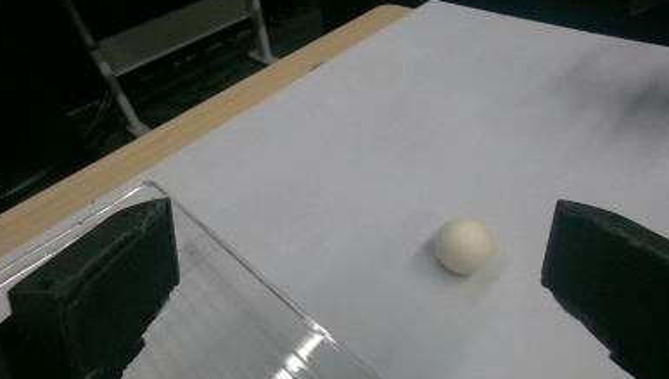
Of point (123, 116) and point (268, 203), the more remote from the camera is point (123, 116).
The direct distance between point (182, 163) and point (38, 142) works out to 115 cm.
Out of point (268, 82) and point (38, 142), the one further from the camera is point (38, 142).
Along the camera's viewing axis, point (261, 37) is 191 cm out.
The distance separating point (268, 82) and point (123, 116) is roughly 147 cm.
